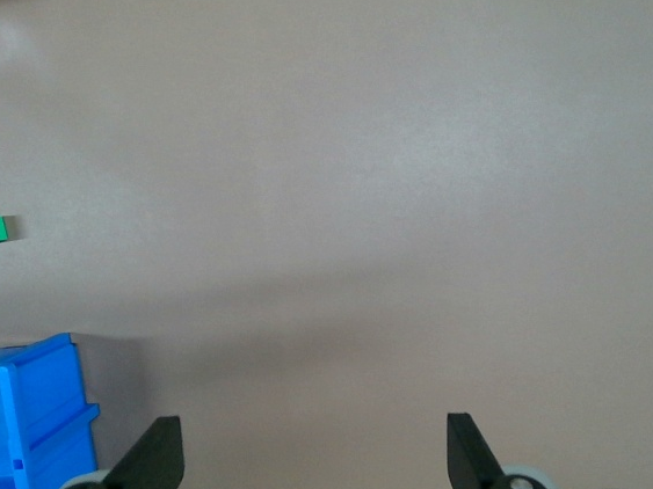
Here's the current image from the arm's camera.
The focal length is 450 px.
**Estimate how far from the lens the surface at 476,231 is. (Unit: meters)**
Estimated at 0.610 m.

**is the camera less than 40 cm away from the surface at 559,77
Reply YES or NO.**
NO

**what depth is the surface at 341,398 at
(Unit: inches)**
Roughly 25.7 in.

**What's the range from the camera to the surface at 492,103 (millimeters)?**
The surface at 492,103 sits about 592 mm away.

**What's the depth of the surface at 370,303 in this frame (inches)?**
Approximately 25.0 in.

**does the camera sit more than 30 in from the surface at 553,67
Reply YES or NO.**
NO

